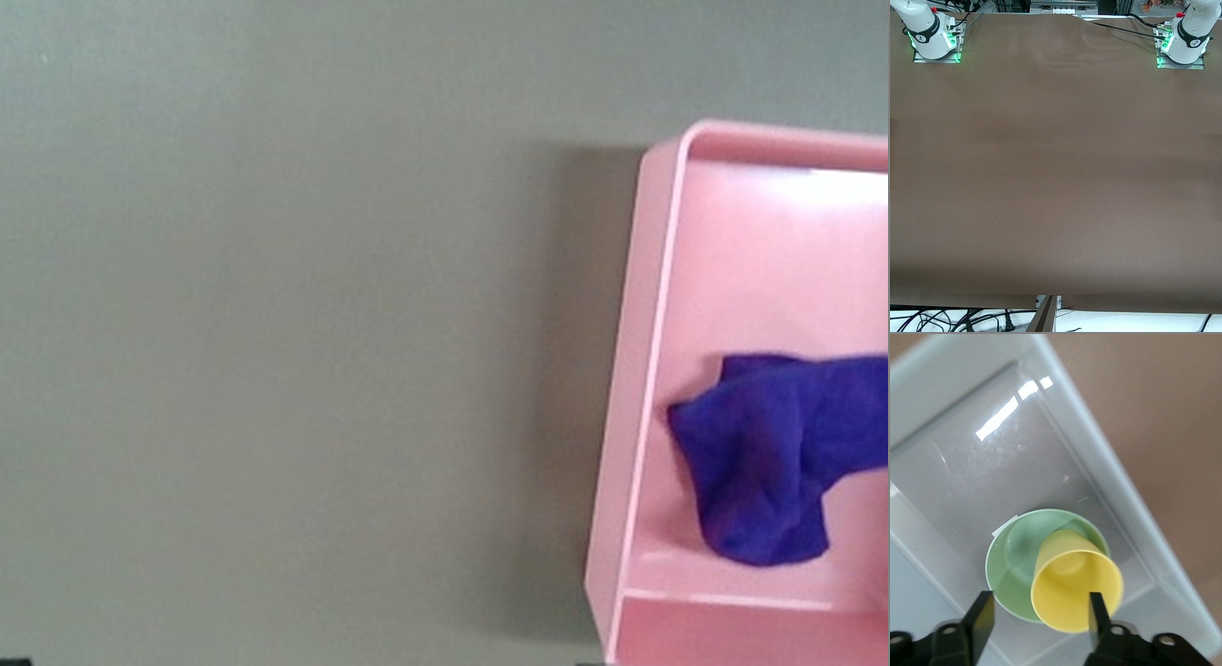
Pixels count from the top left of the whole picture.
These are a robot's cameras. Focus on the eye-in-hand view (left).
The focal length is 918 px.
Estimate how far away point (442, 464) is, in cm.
60.6
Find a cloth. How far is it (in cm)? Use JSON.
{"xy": [793, 454], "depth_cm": 57.1}
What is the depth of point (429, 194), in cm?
57.1
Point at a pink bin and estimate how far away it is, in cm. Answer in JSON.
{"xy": [630, 492], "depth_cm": 52.3}
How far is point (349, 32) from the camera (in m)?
0.551
